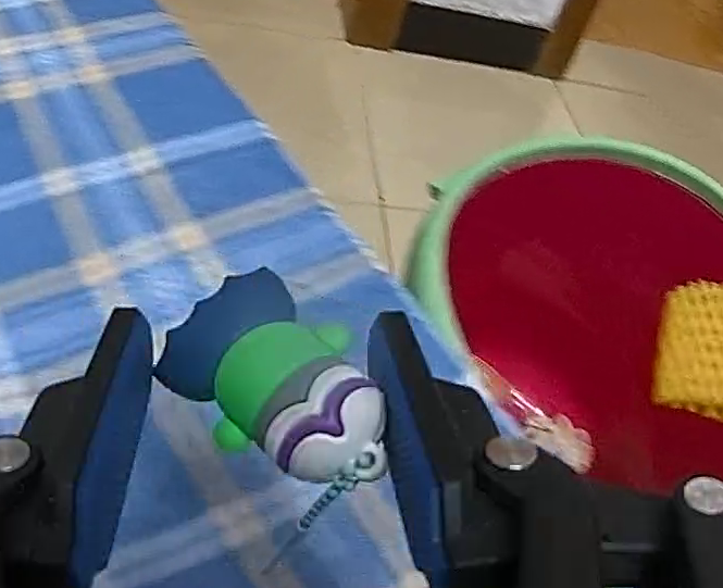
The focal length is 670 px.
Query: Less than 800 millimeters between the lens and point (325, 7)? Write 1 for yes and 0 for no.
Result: 0
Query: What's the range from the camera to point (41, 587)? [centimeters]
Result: 6.9 centimeters.
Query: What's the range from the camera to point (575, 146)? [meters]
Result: Looks like 0.385 meters.
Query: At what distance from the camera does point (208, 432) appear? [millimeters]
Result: Maybe 205 millimeters.
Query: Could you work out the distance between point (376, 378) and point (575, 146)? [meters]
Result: About 0.313 meters apart.
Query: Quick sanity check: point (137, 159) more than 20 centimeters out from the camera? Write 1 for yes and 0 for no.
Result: 1
